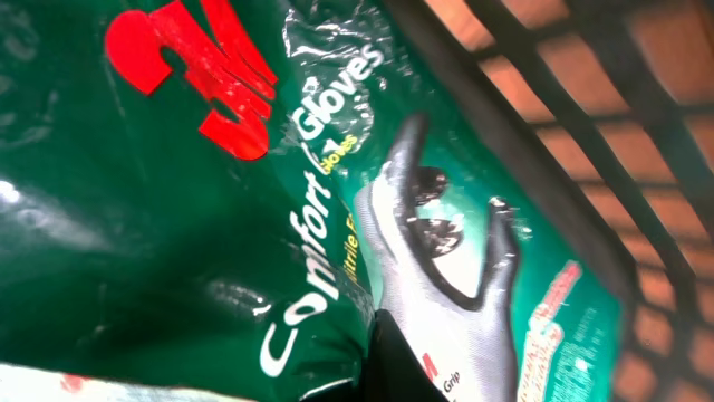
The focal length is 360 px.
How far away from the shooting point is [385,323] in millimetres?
85

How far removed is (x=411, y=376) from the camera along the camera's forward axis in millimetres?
61
